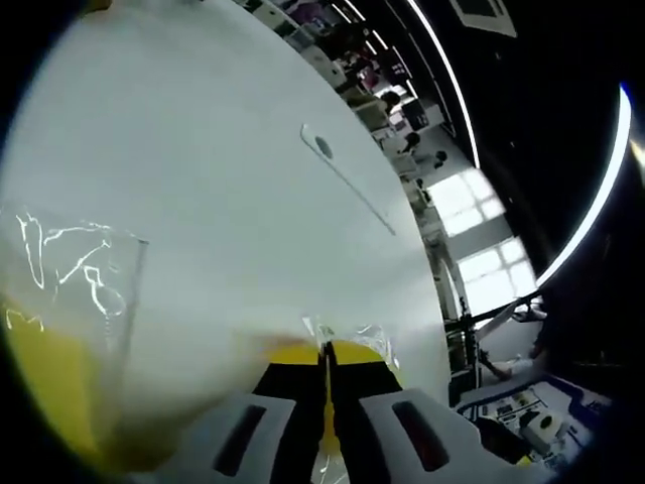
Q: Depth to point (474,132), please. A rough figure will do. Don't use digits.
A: three hundred fifty-one centimetres
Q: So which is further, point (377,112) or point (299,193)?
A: point (377,112)
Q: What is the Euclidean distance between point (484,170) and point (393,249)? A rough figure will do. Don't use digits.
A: five hundred ninety-six centimetres
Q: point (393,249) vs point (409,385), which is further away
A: point (393,249)
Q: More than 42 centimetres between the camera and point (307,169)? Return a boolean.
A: false
